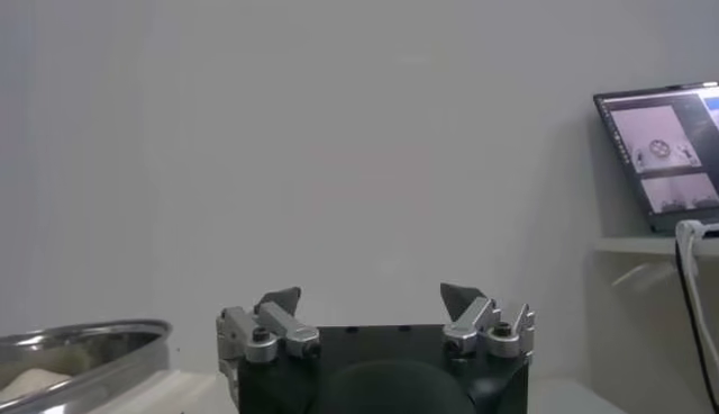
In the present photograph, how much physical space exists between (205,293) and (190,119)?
0.943ft

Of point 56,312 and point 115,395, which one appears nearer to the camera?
point 115,395

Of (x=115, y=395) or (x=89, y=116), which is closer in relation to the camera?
(x=115, y=395)

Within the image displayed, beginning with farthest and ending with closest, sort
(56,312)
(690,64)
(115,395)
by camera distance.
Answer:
(690,64) > (56,312) > (115,395)

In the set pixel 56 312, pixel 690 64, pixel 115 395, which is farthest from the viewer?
pixel 690 64

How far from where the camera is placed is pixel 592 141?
655mm

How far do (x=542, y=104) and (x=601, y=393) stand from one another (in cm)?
51.0

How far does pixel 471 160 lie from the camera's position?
63.8 centimetres

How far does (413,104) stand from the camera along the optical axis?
25.00 inches

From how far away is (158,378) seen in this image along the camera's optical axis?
0.252 meters

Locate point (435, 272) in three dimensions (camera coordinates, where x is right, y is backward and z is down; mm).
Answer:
(124, -624, 100)

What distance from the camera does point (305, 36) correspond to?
0.630 metres

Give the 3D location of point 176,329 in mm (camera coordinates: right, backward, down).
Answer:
(-300, -596, 187)

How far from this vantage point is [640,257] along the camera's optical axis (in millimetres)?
556

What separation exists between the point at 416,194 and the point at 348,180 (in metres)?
0.116

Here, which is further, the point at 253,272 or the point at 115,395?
the point at 253,272

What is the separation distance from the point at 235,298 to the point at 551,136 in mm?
608

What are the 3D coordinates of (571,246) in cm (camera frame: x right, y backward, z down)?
(36.5, -64.2, 5.8)

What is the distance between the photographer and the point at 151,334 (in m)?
0.336

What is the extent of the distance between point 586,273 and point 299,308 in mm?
499

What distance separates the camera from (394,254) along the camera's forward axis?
2.039 feet

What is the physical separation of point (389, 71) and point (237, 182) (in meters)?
0.319

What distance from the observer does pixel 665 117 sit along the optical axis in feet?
2.055
